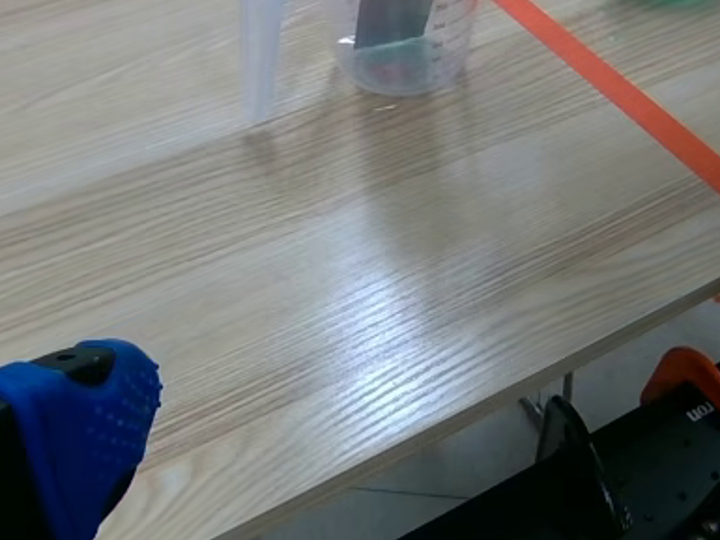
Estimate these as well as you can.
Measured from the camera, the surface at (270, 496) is 27.1 cm away.
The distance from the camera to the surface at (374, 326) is 31.8 cm.
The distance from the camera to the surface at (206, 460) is 28.1 cm.
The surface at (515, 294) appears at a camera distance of 32.5 cm.
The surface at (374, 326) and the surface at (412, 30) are 15.5 cm apart.
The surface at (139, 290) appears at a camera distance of 33.6 cm.
